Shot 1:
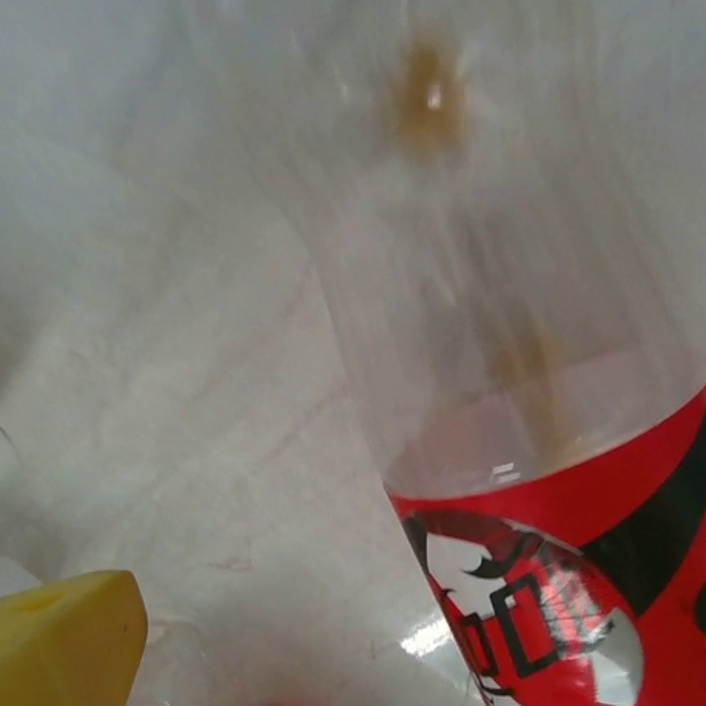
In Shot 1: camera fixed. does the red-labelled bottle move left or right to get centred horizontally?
Left.
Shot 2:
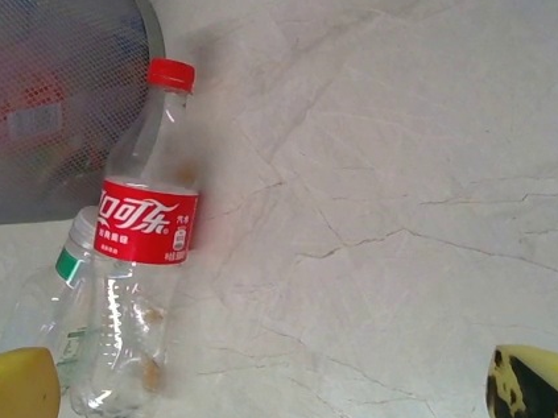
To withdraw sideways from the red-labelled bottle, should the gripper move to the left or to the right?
Right.
